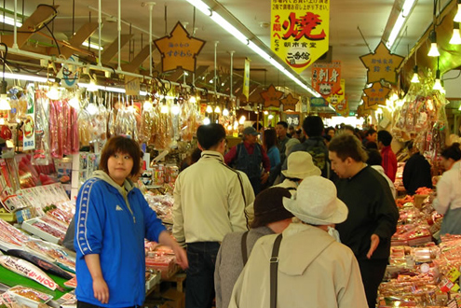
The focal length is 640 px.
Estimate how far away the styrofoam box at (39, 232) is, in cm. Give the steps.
Edges: (24, 221), (60, 243)
Real size ≈ 42.2 cm
Apparent size = √((60 − 24)² + (243 − 221)²) = 42 px
Distance = focal length × real size / apparent size = 640 × 42.2 / 42 = 643.0 cm
